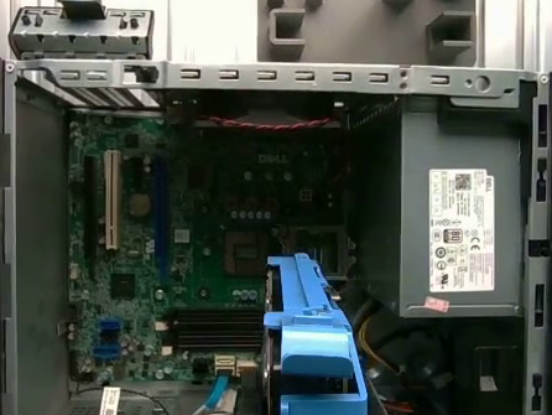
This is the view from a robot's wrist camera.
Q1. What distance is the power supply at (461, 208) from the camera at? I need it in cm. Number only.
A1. 31.0

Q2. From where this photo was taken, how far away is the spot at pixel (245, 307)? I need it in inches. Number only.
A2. 17.5

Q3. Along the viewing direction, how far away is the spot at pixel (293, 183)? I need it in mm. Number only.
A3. 444

